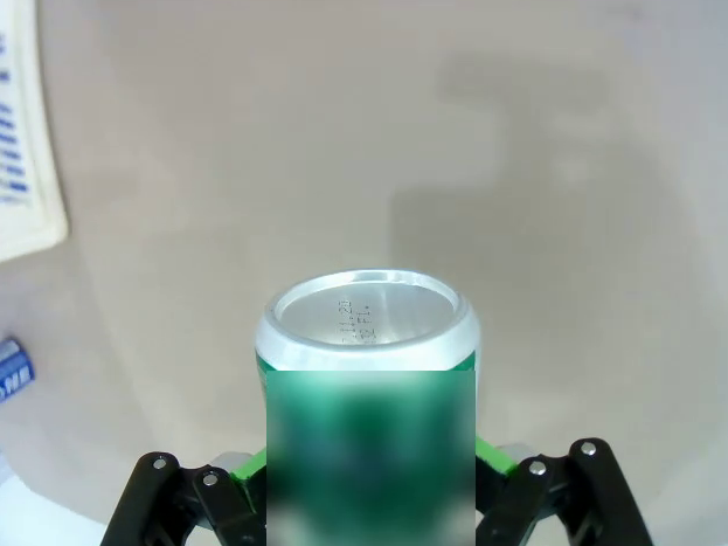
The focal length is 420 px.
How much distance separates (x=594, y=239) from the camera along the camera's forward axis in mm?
195

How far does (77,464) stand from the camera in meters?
0.351

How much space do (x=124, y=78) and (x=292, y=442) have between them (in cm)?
24.3

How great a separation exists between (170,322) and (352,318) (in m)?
0.191

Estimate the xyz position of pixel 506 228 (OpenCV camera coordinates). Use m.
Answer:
(0.071, -0.022, 0.203)

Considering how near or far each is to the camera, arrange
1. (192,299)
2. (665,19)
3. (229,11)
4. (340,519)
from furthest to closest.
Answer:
(192,299) > (229,11) > (665,19) > (340,519)

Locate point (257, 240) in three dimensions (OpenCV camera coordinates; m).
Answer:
(-0.059, -0.018, 0.231)

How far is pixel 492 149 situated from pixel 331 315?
0.125 meters

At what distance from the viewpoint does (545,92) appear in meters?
0.180

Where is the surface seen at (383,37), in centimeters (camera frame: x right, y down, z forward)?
(1.0, -11.5, 18.7)

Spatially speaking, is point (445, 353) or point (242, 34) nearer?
point (445, 353)

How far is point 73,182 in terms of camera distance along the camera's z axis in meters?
0.245

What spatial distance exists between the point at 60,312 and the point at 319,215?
240 mm

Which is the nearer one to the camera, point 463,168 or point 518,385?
point 463,168

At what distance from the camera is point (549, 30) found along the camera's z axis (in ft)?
0.556

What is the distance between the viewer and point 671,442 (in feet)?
0.710

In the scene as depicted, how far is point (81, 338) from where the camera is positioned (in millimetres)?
287

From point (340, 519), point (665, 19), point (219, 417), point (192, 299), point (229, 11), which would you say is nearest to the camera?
point (340, 519)

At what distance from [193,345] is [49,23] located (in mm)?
264

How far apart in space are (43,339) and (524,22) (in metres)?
0.422

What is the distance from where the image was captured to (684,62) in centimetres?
15.5

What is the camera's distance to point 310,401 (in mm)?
93

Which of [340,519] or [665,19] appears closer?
[340,519]
